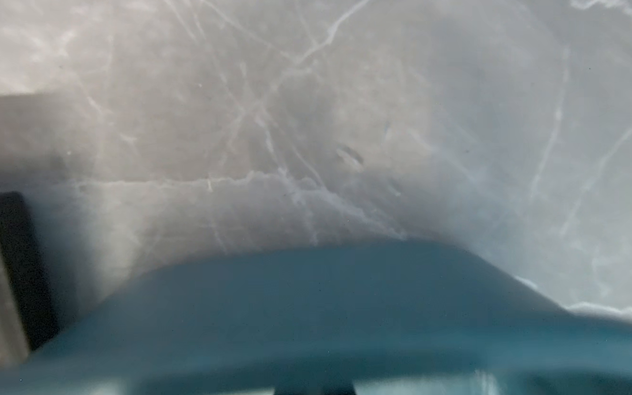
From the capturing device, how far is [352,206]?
0.340 ft

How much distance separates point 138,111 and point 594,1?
13.8 centimetres

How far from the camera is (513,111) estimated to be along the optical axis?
9.9 centimetres

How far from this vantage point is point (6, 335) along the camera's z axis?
8.7 cm

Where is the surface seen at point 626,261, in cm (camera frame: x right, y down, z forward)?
(10.7, 2.1, 11.2)

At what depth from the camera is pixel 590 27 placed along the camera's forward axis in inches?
3.74

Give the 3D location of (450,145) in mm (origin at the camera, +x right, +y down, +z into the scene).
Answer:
(42, -15, 101)

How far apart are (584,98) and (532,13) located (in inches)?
1.18

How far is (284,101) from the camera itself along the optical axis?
9.6 centimetres

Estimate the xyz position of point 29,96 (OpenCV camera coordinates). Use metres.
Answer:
(-0.085, -0.028, 0.094)

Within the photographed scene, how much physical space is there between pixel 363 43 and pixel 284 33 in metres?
0.023

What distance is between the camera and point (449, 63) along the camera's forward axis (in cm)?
9.6

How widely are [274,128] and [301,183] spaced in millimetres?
18

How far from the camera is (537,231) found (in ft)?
0.353

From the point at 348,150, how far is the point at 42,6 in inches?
3.74

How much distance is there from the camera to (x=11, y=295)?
0.084 meters

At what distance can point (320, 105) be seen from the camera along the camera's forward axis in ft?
0.318

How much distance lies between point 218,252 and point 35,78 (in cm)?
7.1
